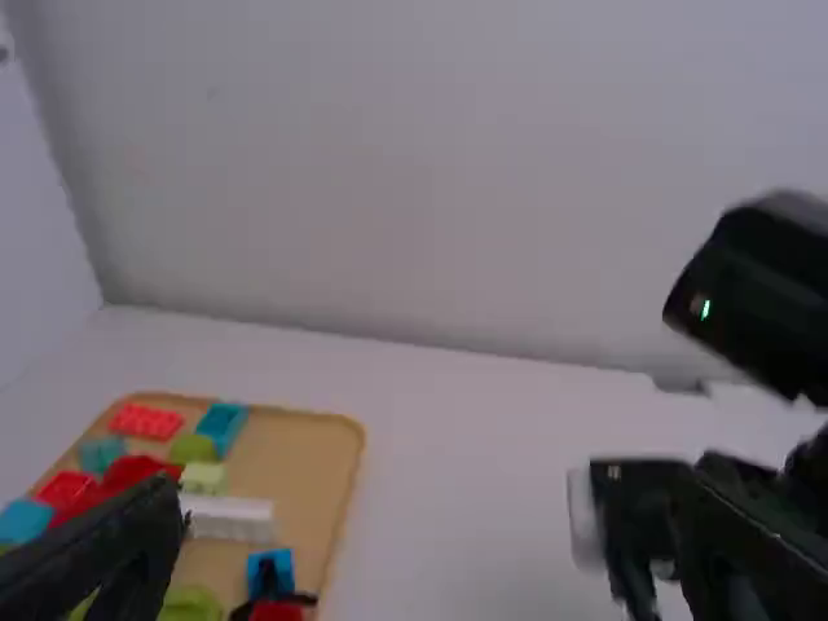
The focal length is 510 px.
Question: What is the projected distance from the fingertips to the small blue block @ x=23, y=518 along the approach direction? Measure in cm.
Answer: That'd be 20.4 cm.

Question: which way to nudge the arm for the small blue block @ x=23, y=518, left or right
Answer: Confirmed: left.

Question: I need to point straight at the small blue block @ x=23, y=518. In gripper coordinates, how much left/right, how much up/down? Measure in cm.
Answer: You'd move 30.6 cm left and 23.3 cm down.

